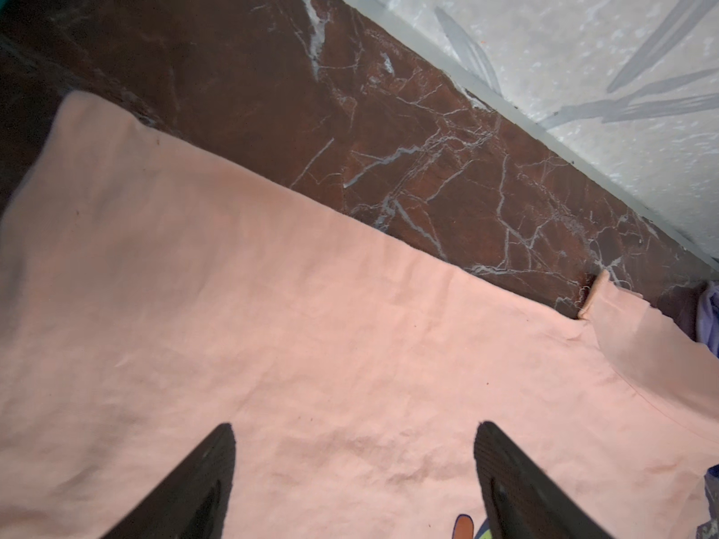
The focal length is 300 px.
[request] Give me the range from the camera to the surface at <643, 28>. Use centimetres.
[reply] 21.7 centimetres.
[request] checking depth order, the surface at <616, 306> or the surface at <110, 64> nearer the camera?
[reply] The surface at <110, 64>.
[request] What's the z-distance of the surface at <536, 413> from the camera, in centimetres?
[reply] 25.2 centimetres.
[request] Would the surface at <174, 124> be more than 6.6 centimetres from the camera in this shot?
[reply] Yes.
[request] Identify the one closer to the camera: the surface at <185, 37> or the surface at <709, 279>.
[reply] The surface at <185, 37>.
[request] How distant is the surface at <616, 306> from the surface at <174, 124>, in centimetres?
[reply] 41.5 centimetres.
